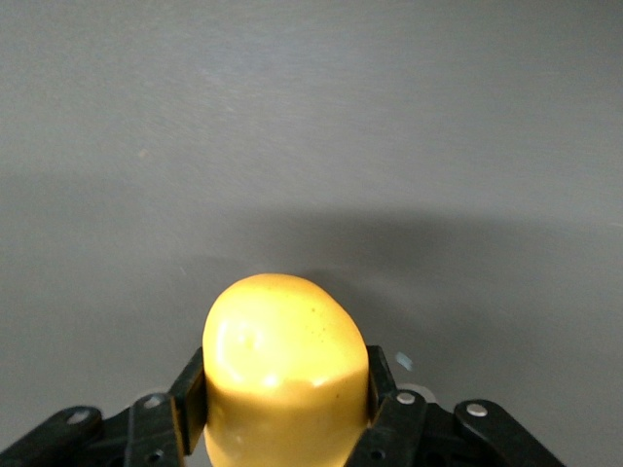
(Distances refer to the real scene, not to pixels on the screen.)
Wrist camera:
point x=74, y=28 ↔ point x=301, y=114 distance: 4 inches
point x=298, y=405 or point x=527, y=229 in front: point x=298, y=405
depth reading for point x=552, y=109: 7 inches
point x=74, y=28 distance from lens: 7 inches
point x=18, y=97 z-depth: 7 inches
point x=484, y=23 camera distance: 7 inches
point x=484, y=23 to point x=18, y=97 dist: 9 inches
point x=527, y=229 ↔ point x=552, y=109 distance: 2 inches
